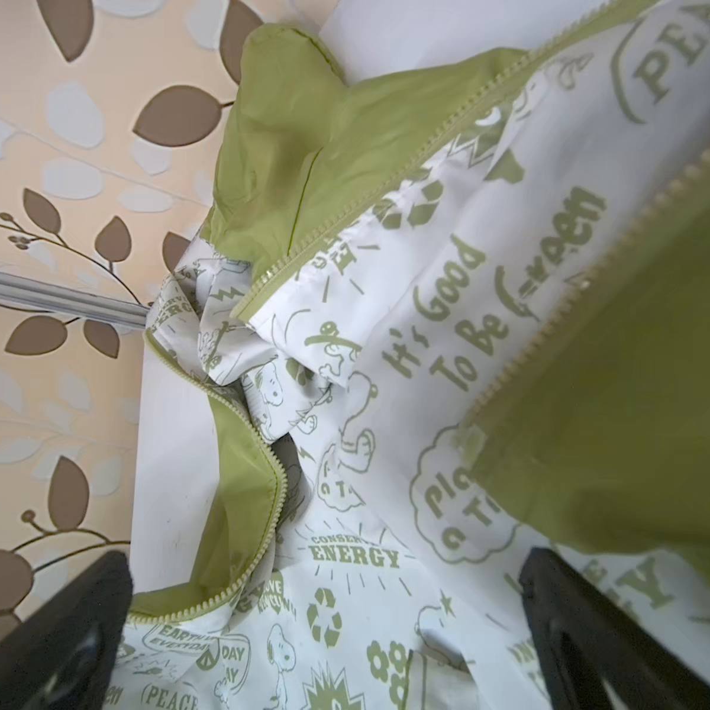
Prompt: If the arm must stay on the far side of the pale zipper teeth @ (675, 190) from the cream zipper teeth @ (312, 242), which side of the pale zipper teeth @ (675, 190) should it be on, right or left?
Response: right

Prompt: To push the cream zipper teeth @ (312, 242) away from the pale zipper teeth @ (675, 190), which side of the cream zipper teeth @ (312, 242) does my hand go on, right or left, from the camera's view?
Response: right

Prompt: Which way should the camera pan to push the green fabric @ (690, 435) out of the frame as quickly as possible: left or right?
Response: left

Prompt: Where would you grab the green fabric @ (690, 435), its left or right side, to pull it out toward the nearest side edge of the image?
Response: right

